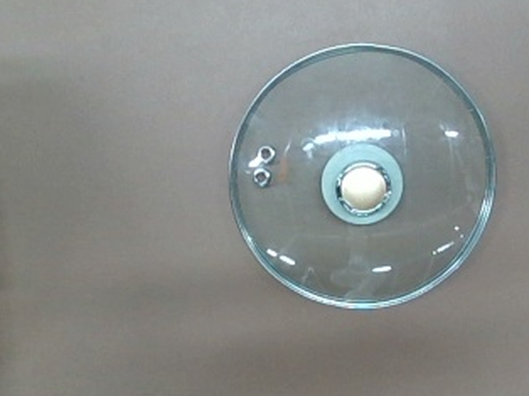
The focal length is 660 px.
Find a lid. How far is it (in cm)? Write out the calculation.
Location: (363, 164)
Endpoints: (229, 176), (494, 176)
Apparent size = 494 - 229 = 265 px
Physical size ≈ 24.0 cm
Distance from the camera = focal length · physical size / apparent size = 660 · 24.0 / 265 = 59.8 cm
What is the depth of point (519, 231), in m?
0.60
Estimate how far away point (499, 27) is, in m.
0.57
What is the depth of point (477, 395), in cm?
62.7
